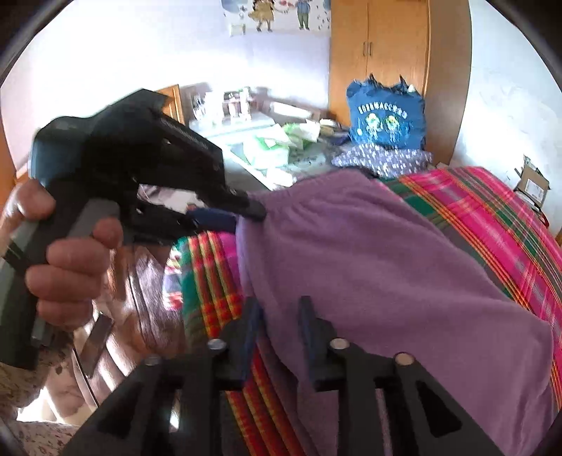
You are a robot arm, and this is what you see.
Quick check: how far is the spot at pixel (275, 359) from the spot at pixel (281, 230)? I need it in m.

about 0.090 m

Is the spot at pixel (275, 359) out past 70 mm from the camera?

yep

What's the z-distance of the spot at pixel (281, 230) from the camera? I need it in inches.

about 6.3 in

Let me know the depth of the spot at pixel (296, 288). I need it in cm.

about 12.9 cm

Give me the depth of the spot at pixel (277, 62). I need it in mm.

about 1032 mm

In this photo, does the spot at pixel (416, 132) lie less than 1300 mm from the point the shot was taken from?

yep

